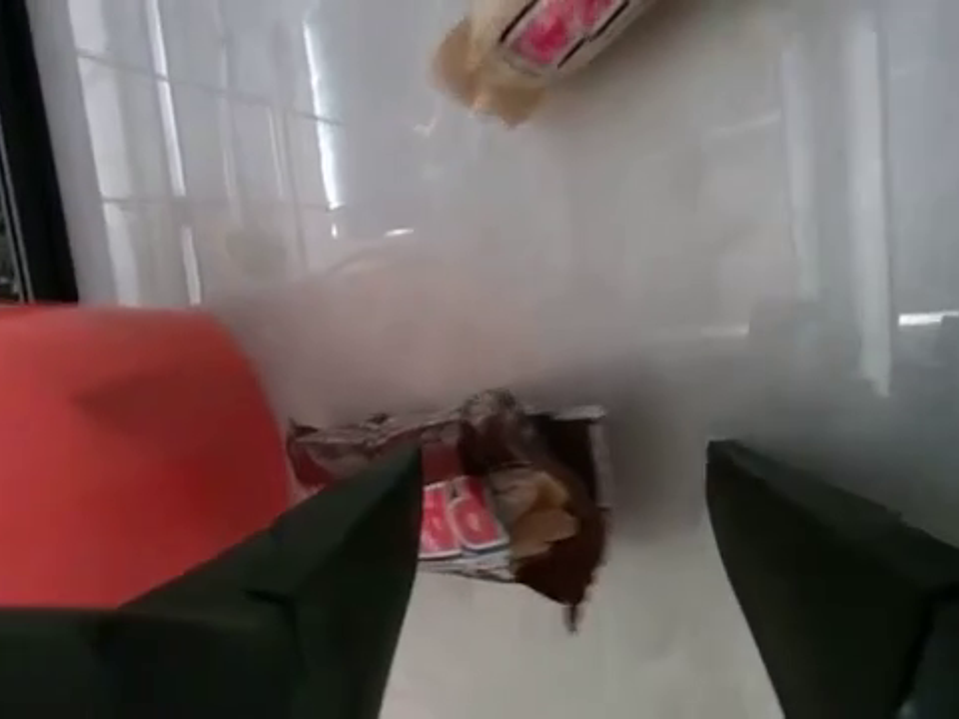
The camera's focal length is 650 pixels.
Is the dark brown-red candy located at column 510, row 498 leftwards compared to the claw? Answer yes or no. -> Yes.
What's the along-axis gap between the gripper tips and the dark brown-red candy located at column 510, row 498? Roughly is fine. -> 0.01 metres.
